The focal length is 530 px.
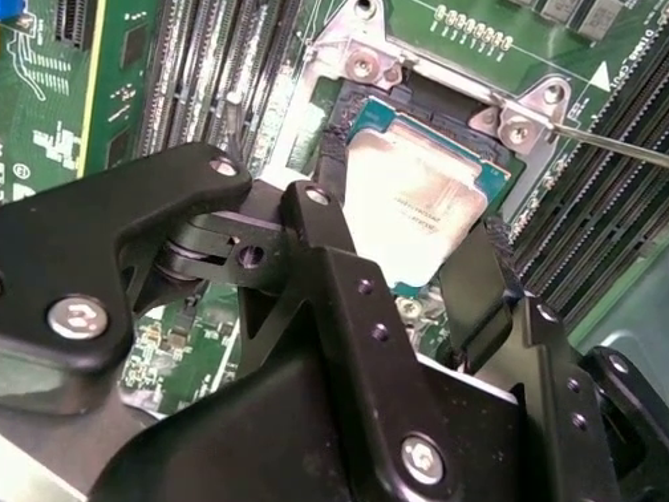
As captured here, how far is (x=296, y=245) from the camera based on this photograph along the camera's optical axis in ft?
0.327

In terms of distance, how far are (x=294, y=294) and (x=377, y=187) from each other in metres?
0.061

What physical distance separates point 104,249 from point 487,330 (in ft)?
0.277

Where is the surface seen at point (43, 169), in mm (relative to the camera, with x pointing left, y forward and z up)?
(92, 170, 26)

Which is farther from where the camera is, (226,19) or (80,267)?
(226,19)

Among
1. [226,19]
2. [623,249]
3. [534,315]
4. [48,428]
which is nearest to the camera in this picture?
[48,428]

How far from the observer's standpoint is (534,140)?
0.143 meters

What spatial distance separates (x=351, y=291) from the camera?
0.268ft

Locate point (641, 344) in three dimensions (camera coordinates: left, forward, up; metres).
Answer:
(-0.099, 0.165, -0.030)

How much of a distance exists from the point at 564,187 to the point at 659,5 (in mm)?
53

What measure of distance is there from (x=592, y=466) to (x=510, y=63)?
0.338ft

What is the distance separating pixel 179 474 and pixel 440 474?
0.095 ft

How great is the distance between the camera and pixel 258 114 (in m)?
0.151

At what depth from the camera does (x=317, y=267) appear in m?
0.087

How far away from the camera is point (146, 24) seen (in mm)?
130

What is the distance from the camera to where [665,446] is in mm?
93

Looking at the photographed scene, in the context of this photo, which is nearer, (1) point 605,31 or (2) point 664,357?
(1) point 605,31

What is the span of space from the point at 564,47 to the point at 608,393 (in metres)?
0.087

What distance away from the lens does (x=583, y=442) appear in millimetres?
79

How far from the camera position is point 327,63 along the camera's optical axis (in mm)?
141

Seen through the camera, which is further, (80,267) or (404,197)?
(404,197)

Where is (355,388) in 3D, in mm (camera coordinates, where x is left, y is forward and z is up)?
(-3, 67, -17)

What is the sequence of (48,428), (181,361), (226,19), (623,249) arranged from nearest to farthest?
(48,428), (226,19), (623,249), (181,361)
